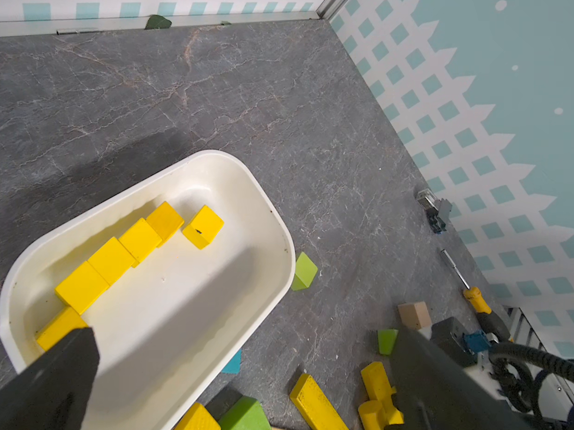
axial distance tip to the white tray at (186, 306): 7 in
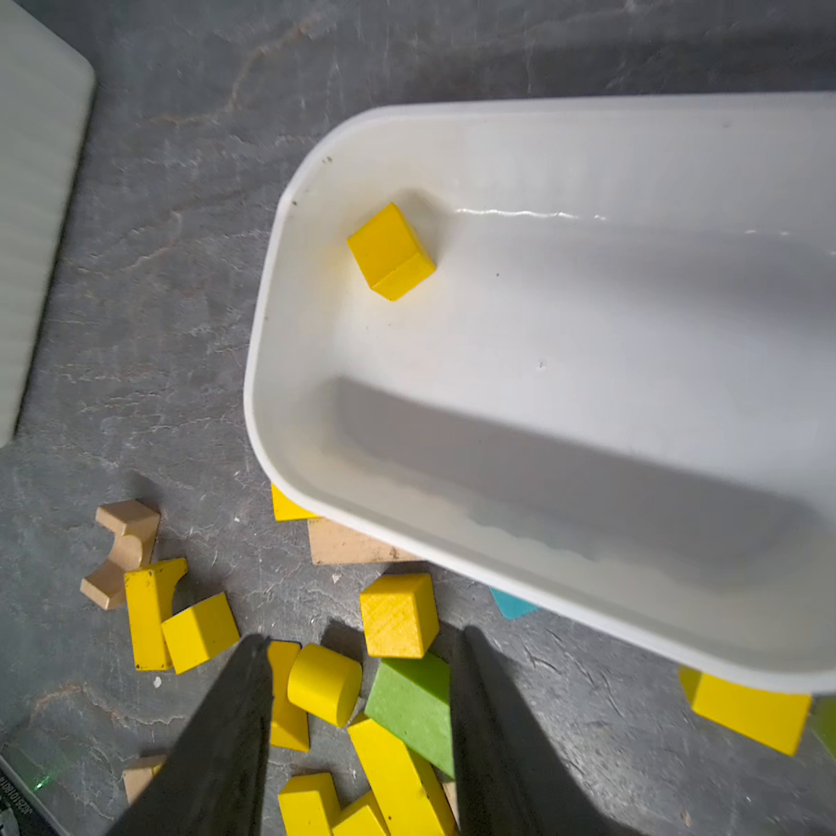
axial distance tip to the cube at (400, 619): 4 in
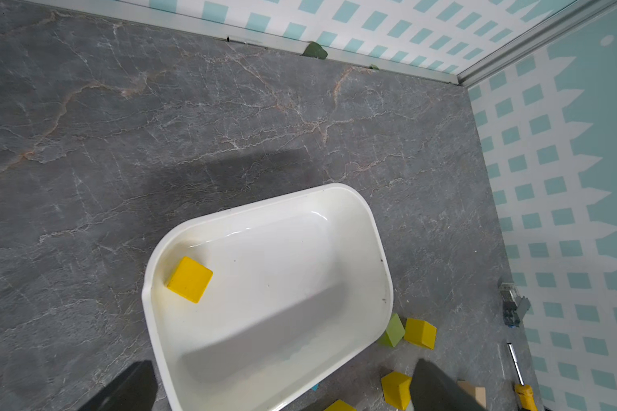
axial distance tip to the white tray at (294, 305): 7 in
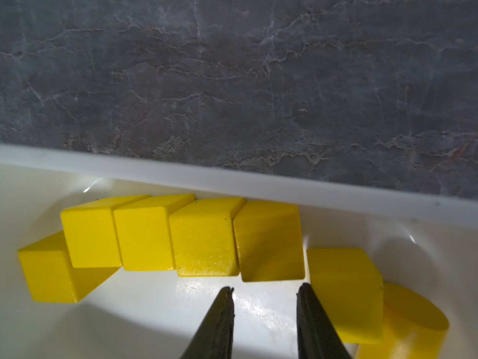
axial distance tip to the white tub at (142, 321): 1 in
